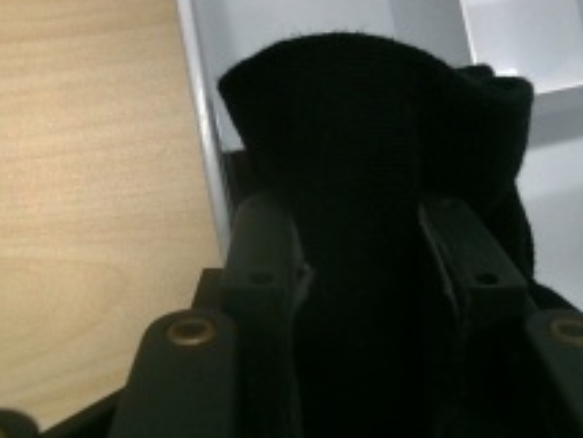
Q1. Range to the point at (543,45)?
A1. 7.5 in

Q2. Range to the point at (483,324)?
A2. 3.0 in

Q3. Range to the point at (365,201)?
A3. 3.7 in

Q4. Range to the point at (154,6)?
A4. 7.3 in

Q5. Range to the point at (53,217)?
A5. 7.2 in

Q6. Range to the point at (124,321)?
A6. 7.3 in

